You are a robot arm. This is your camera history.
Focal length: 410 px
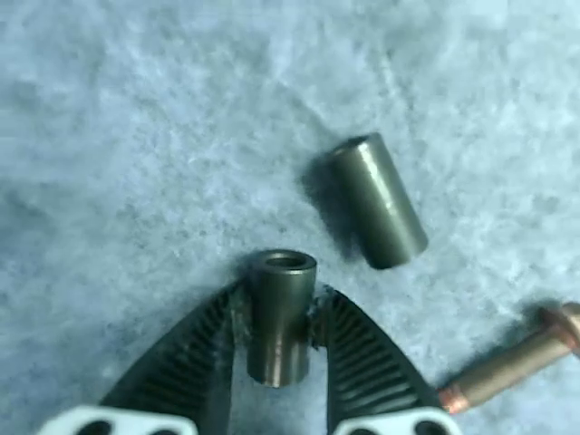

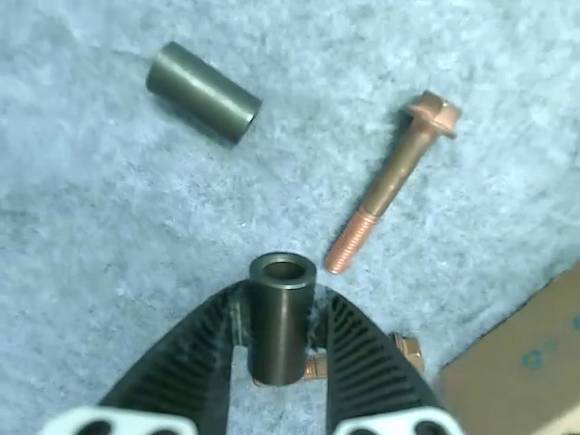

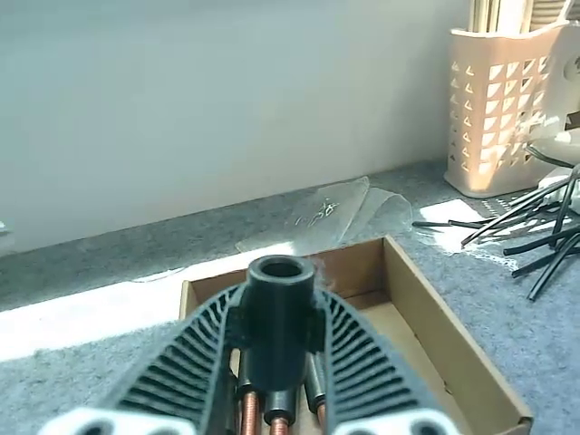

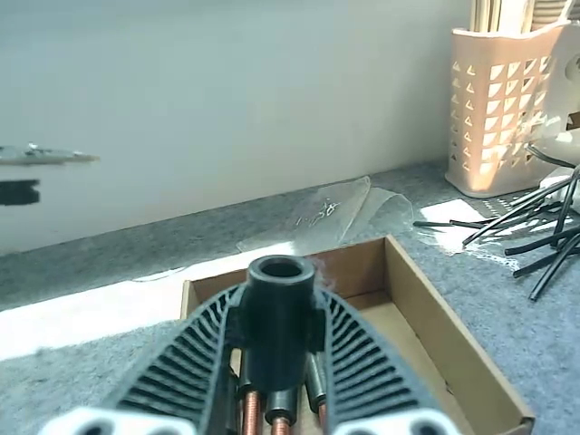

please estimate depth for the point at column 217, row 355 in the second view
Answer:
It's about 96 millimetres away.
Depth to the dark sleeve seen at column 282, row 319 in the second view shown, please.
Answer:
I'd estimate 110 millimetres.
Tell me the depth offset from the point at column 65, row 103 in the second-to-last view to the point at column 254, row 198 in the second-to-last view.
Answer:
It's 94 millimetres deeper.
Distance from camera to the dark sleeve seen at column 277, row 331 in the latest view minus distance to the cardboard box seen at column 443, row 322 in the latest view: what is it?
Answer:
Looks like -122 millimetres.
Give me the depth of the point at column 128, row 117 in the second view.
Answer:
I'd say 149 millimetres.
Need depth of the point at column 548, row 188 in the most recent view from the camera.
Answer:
Approximately 369 millimetres.
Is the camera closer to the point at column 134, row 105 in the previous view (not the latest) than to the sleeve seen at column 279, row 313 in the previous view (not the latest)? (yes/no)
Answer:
no
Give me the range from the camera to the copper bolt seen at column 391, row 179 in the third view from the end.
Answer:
It's roughly 146 millimetres from the lens.
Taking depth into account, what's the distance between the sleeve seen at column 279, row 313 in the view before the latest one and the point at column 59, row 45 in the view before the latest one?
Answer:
It comes to 392 millimetres.
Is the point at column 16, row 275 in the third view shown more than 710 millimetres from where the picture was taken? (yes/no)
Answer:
no
